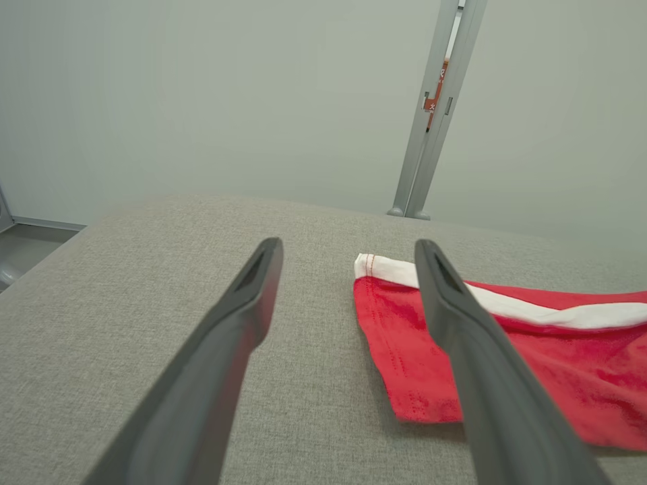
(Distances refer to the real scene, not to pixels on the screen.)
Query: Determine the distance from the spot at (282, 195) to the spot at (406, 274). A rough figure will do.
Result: about 22 inches
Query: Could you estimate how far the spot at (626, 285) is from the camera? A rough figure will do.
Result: about 15 inches
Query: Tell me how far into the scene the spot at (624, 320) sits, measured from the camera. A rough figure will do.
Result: about 10 inches
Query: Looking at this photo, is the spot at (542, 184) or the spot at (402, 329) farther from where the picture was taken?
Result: the spot at (542, 184)
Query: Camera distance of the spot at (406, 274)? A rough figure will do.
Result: about 11 inches
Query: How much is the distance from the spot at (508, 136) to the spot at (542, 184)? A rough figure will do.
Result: about 6 inches
